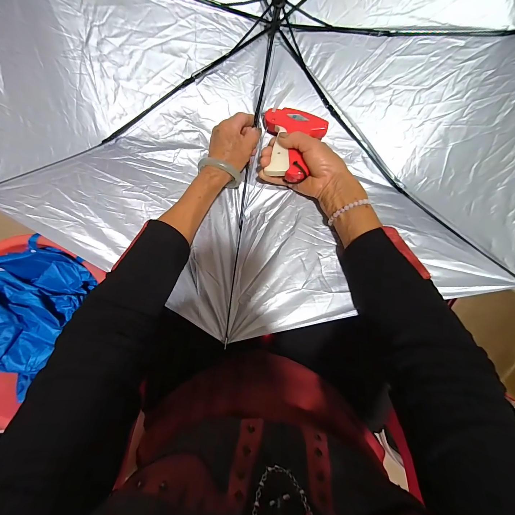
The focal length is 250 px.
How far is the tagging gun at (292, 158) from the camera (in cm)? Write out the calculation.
Edge pixels: (294, 109), (294, 183)
Physical size ≈ 11.4 cm
Size in pixels = 183 − 109 = 74 px
Distance from the camera = focal length × physical size ÷ size in pixels = 250 × 11.4 ÷ 74 = 38.5 cm
